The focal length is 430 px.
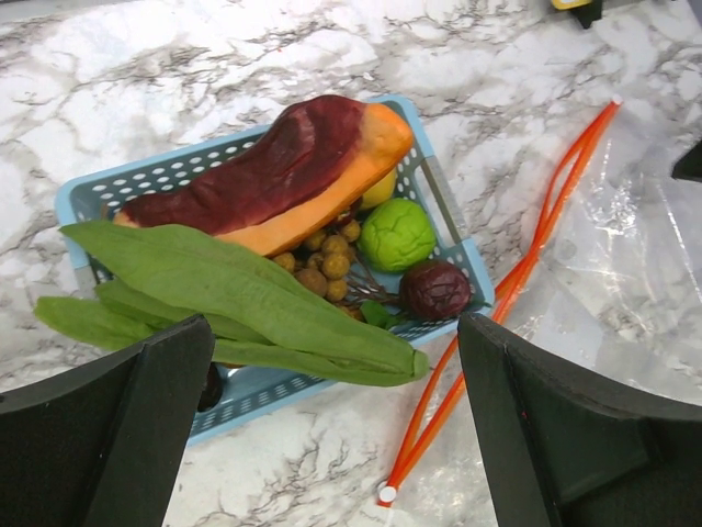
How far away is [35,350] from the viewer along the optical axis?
1.171ft

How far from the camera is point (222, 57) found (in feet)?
1.456

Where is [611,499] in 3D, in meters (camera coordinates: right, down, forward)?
(0.039, 0.035, 0.065)

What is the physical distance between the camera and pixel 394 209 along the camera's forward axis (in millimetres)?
385

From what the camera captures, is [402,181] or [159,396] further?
[402,181]

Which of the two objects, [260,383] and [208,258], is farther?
[260,383]

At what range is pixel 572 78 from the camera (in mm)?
538

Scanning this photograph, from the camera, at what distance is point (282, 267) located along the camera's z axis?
332 millimetres

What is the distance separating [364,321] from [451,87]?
30.3 cm

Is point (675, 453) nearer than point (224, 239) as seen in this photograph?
Yes

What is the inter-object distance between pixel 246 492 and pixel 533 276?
36.0 cm

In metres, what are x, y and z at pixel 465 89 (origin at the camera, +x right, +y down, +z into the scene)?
(0.129, -0.210, 0.500)

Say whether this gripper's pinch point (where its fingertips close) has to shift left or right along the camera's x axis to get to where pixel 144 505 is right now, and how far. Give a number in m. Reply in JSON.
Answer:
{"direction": "left", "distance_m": 0.042}

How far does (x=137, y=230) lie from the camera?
11.81 inches

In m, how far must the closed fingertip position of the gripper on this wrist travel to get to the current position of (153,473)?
0.069

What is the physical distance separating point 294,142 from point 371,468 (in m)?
0.295

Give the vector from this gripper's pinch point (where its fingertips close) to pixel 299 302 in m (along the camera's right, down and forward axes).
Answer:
(-0.030, 0.004, 0.144)

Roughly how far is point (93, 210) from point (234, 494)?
26.3 centimetres

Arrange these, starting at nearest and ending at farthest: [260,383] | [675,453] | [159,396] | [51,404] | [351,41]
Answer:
[675,453] → [51,404] → [159,396] → [260,383] → [351,41]

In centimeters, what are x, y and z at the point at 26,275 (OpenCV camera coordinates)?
(-28.3, 0.5, 36.6)

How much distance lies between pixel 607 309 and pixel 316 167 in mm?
381

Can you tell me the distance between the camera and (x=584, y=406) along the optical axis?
0.071 meters

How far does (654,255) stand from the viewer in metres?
0.513

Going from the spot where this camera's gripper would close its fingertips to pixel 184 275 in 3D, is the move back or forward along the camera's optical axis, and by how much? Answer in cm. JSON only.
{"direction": "forward", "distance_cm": 13.1}

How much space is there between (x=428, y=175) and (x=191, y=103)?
24.7 centimetres

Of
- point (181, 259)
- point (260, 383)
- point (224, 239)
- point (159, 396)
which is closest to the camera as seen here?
point (159, 396)

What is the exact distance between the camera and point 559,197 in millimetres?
478
